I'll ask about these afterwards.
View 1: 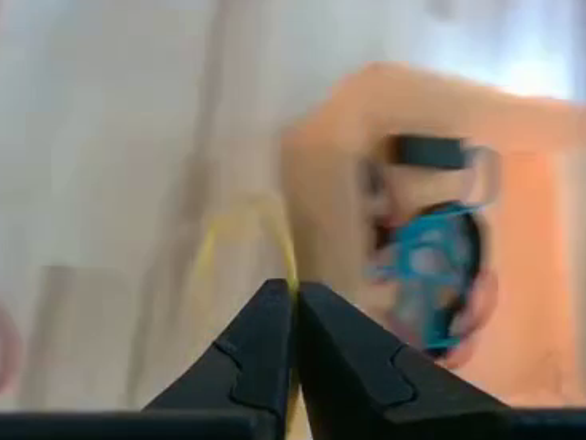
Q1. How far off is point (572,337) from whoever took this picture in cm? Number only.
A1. 38.7

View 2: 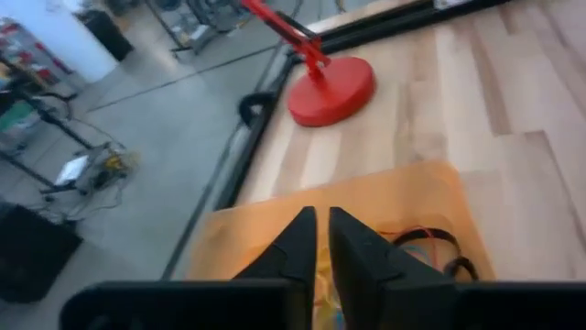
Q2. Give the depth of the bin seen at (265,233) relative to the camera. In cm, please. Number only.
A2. 33.5

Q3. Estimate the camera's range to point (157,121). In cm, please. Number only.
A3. 294.9

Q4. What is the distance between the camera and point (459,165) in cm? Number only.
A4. 30.4

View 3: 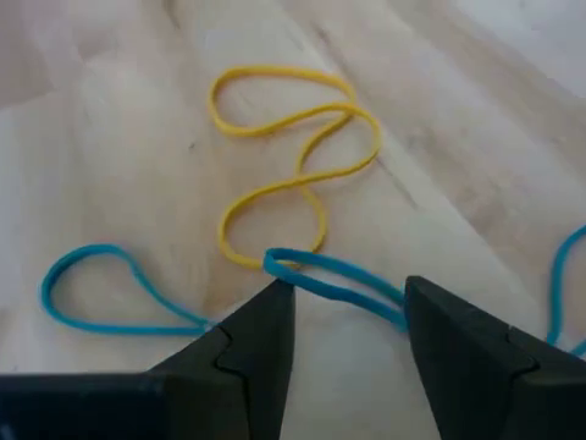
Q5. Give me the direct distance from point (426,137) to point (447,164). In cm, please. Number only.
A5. 1.3

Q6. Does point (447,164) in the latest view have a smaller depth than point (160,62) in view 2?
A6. yes

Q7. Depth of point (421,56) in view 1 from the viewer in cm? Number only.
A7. 34.0

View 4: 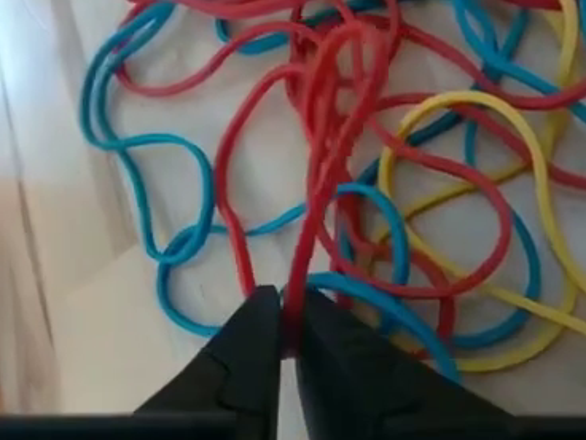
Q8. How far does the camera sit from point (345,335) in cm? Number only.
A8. 8.1

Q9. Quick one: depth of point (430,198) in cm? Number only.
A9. 10.7

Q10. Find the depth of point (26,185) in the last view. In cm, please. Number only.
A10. 17.7

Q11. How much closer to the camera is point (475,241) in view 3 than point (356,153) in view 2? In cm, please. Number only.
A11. 25.7

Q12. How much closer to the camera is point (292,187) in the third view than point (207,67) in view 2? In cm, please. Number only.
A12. 319.7

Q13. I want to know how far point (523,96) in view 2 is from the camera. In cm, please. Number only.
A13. 32.2

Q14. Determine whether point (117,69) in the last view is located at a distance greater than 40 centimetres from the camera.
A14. no

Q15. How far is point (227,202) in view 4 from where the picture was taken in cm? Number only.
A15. 13.2

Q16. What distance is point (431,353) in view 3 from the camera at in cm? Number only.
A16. 8.5

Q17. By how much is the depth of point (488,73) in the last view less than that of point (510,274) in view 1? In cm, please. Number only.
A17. 25.3

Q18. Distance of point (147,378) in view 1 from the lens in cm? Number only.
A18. 22.5

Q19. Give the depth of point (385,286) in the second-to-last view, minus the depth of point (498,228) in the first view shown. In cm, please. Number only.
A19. -24.4

